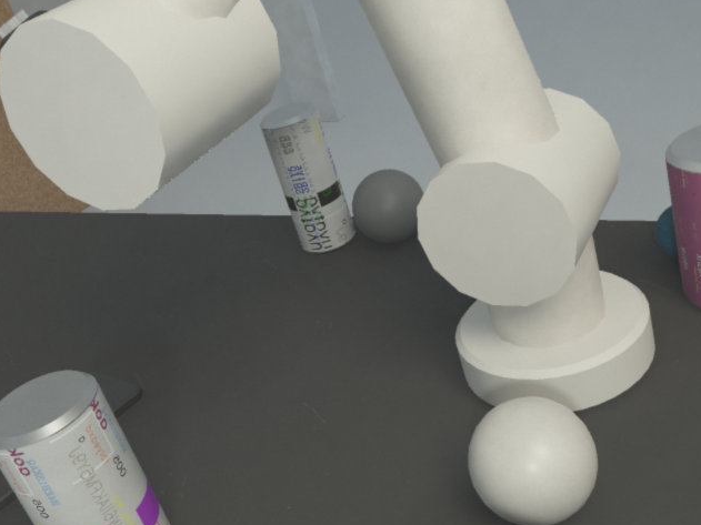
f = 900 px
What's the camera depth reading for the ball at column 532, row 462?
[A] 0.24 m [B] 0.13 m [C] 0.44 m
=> [C]
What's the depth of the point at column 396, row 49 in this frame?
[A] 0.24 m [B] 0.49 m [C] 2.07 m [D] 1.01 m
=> [B]
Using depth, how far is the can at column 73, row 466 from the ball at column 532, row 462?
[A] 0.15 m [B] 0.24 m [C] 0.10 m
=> [B]
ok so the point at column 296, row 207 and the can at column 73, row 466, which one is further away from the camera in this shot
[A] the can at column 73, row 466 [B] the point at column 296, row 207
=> [B]
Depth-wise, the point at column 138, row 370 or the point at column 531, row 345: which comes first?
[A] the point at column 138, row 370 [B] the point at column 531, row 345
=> [B]
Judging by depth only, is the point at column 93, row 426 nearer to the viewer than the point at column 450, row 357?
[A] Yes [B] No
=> [A]
